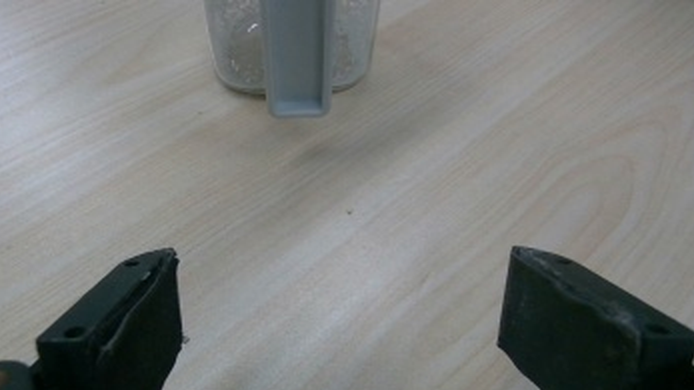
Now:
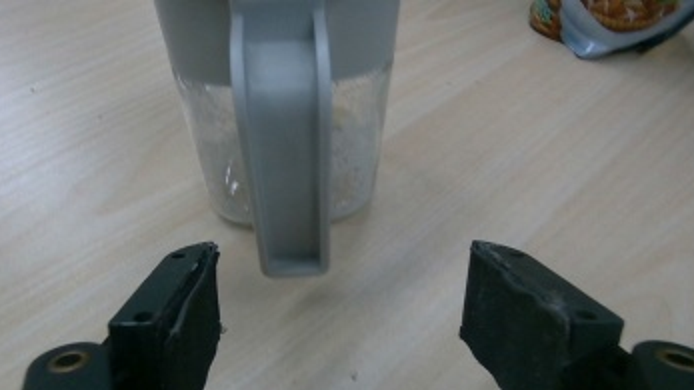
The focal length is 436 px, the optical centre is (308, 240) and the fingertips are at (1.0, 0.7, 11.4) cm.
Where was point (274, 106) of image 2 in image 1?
out of view
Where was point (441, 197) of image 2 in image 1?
[432, 75]
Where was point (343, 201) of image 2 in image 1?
[340, 70]
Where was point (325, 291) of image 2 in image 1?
[322, 148]
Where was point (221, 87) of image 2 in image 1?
out of view
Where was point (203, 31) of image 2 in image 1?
out of view
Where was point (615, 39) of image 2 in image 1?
out of view
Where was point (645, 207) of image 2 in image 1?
[620, 87]
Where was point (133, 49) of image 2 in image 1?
out of view
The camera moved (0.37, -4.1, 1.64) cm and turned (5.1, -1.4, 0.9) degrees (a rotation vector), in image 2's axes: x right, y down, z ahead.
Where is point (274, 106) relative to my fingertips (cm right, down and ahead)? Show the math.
In image 1: out of view, so can't triangulate
Depth: about 10.8 cm
Right of the camera = (x - centre x) * depth / focal length = (274 - 308) * 10.8 / 436 = -0.8 cm
Down from the camera = (y - centre y) * depth / focal length = (106 - 240) * 10.8 / 436 = -3.3 cm
Offset = (right, down, depth) - fingertips = (-0.8, -3.3, 10.8) - (1.0, 0.7, 11.4) = (-1.8, -4.0, -0.6) cm
Between the fingers? no
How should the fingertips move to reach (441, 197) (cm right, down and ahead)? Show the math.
In image 1: (432, 75)
Lens distortion: small
With the camera's turn undone = (432, 75) rotated by (-5.1, 1.4, -0.9) degrees = (438, 115)
Disparity in y = 115 - 197 = -82 px
Pixels from centre = 115 - 240 = -125 px
Depth = (focal length * move down - pixels from centre * move ahead) / disparity = (436 * (-4.1) - (-125) * 1.64) / (-82) = (-1787.6 - (-205)) / (-82) = -1582.6 / (-82) = 19.3 cm
Right of the camera = (x - centre x) * depth / focal length = (441 - 308) * 19.3 / 436 = 5.9 cm
Down from the camera = (y - centre y) * depth / focal length = (197 - 240) * 19.3 / 436 = -1.9 cm
Offset = (right, down, depth) - fingertips = (5.9, -1.9, 19.3) - (1.0, 0.7, 11.4) = (4.9, -2.6, 7.9) cm
Between the fingers? no
